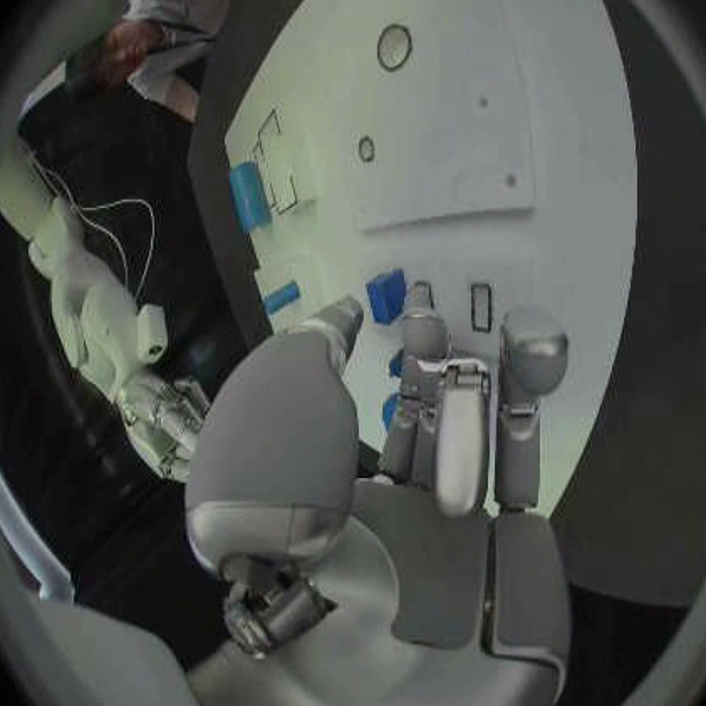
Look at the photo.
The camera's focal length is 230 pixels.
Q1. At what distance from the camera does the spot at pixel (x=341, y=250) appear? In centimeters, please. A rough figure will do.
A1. 18 cm

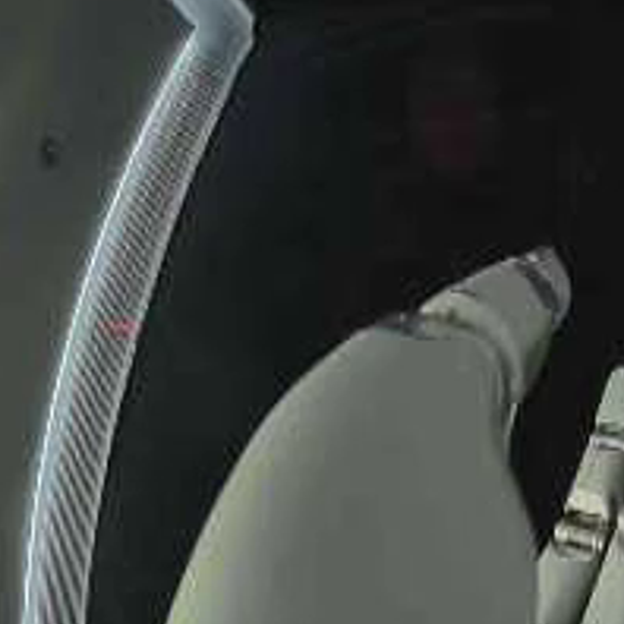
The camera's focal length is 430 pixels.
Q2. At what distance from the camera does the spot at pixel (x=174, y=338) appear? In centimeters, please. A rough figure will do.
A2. 136 cm

